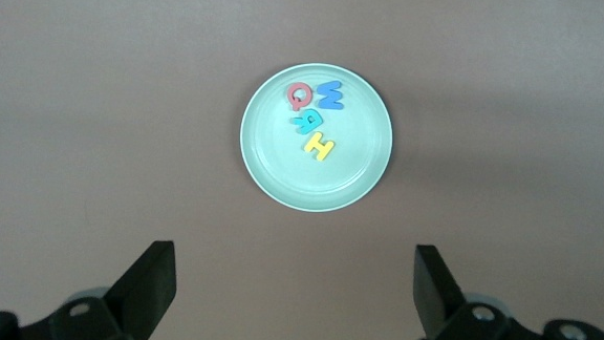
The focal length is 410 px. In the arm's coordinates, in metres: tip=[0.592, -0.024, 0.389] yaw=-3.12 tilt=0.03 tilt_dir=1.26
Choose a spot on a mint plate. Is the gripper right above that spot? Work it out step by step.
Mint plate: pixel (265, 163)
Where the gripper would land: (316, 125)
Offset right in the picture ≈ -0.070 m
Offset up in the picture ≈ -0.051 m
Picture right, in the arm's axes = (cos(yaw), sin(yaw)) = (cos(-3.12), sin(-3.12)) = (-1.000, -0.022)
Picture up, in the arm's axes = (-sin(yaw), cos(yaw)) = (0.022, -1.000)
Move = offset right · picture right + offset up · picture up = -0.070 · (-1.000, -0.022) + (-0.051) · (0.022, -1.000) = (0.069, 0.053) m
Target = tip + move = (0.592, -0.024) + (0.069, 0.053) = (0.661, 0.029) m
Length of the move = √(0.069² + 0.053²) = 0.087 m
Lined up (within 0.02 m)? 0.087 ≥ 0.02, so no
